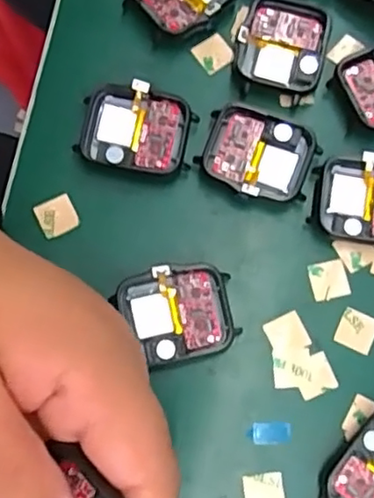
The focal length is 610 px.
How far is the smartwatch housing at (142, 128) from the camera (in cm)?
26.1
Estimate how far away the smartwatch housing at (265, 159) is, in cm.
25.9
